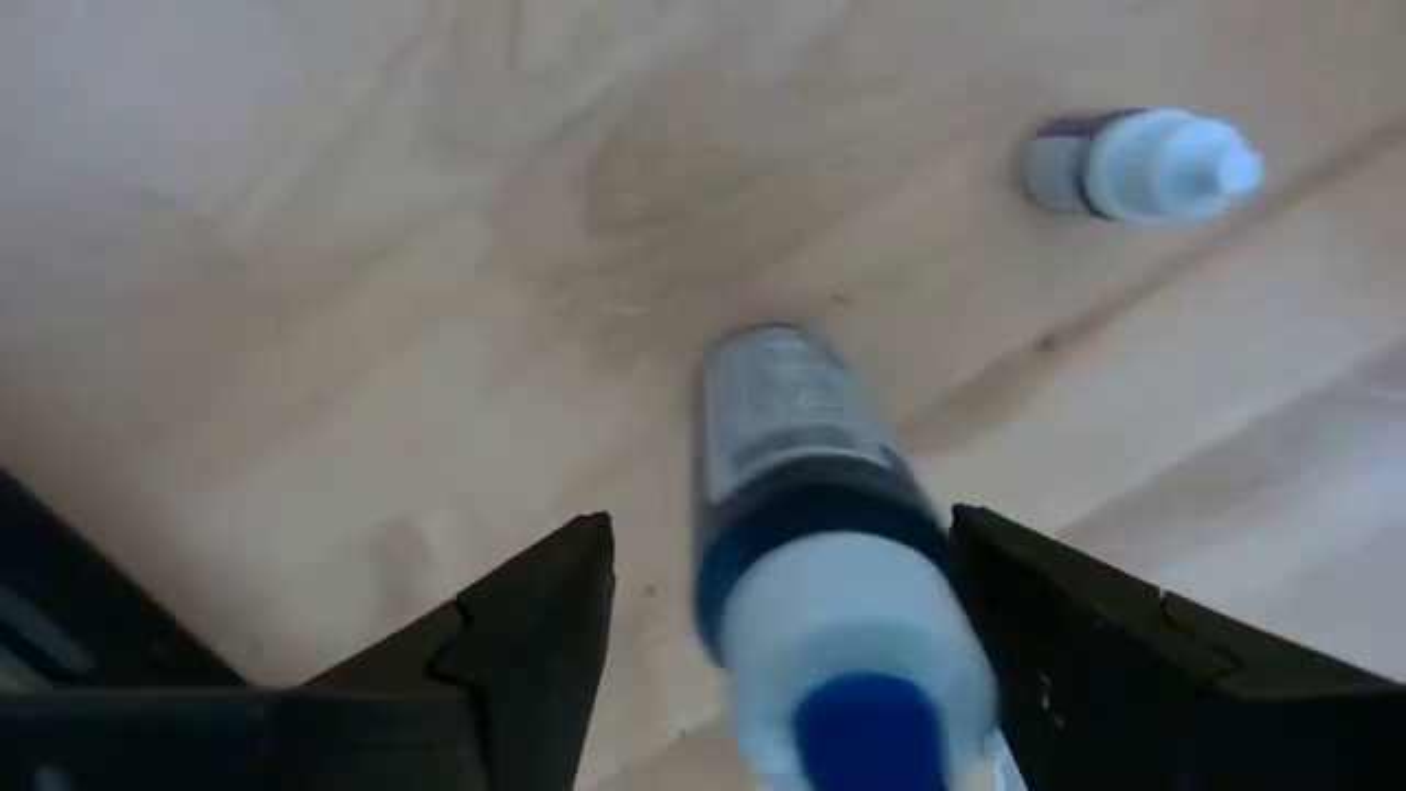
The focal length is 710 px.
the small whitish-capped bottle depth from viewpoint (inches): 4
